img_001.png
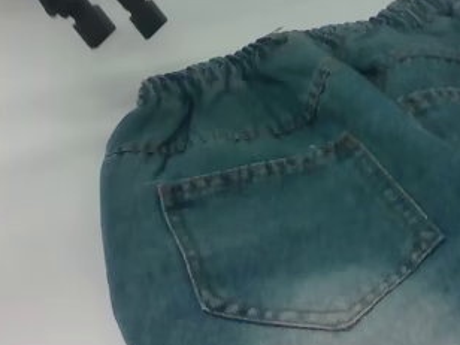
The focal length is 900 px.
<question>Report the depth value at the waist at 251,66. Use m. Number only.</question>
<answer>0.593</answer>
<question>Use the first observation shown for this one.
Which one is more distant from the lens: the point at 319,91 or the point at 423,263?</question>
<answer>point at 319,91</answer>
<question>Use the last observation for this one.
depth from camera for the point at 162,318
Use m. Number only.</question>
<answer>0.425</answer>
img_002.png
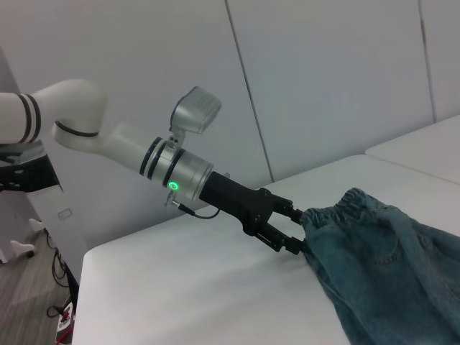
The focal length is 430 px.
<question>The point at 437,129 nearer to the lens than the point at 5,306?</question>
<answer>yes</answer>
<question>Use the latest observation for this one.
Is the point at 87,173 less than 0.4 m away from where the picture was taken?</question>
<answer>no</answer>
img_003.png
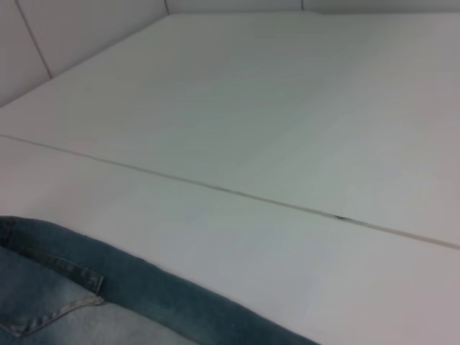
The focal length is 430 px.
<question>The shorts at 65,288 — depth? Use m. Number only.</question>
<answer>0.389</answer>
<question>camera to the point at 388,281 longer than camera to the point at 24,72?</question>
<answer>no</answer>
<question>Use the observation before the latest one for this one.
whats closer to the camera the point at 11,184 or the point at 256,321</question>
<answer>point at 256,321</answer>
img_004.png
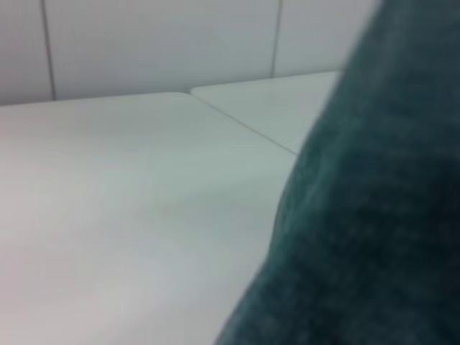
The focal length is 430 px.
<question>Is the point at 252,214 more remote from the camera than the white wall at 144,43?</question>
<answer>no</answer>
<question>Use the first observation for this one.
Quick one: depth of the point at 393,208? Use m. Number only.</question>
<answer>0.471</answer>
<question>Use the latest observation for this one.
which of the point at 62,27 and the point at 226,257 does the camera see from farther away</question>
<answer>point at 62,27</answer>
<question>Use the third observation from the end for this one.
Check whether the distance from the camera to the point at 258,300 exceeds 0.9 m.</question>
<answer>no</answer>
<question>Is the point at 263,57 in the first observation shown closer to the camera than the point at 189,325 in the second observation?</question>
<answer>no</answer>
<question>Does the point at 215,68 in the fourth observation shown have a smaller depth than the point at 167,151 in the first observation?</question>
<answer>no</answer>
